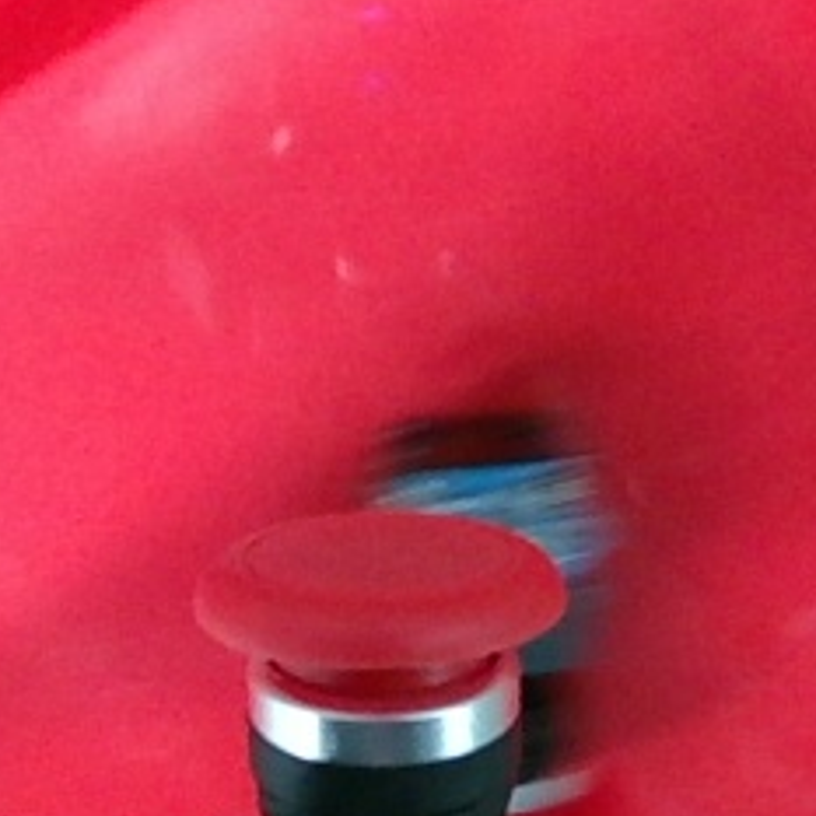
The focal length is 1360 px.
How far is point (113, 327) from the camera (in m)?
0.23
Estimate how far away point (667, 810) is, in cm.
27.2
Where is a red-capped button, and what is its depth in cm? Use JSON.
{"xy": [351, 590], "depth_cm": 15.2}
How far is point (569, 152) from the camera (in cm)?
23.0
